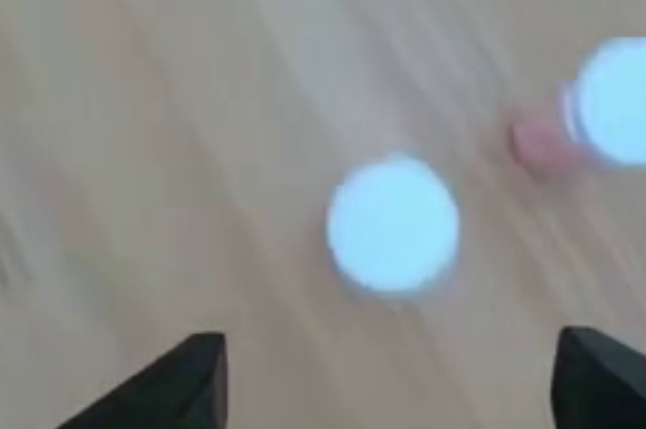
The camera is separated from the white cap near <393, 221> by 169mm.
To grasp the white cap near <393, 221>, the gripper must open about 26mm.
